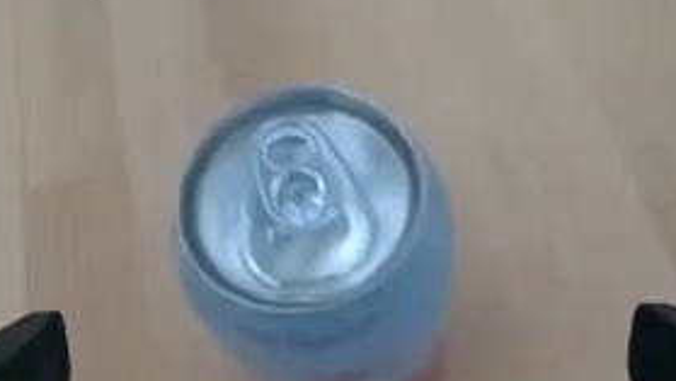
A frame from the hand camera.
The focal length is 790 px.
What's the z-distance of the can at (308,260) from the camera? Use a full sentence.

The camera sees the can at (308,260) at a depth of 6.5 inches.

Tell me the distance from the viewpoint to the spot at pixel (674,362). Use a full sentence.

The spot at pixel (674,362) appears at a camera distance of 3.9 inches.

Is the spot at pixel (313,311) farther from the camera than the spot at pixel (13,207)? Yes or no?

No

